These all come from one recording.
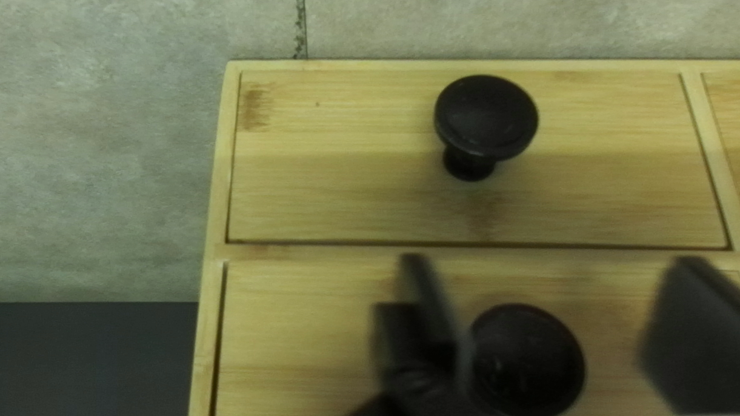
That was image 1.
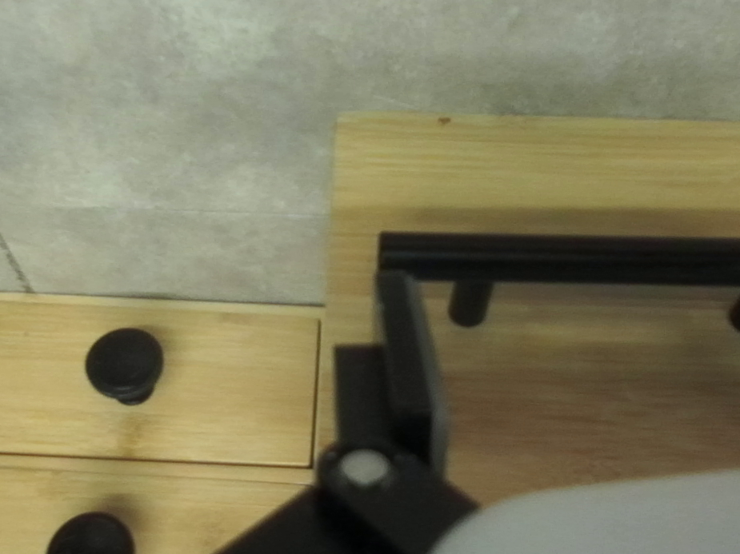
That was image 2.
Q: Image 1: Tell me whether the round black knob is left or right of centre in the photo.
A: right
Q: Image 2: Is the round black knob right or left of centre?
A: left
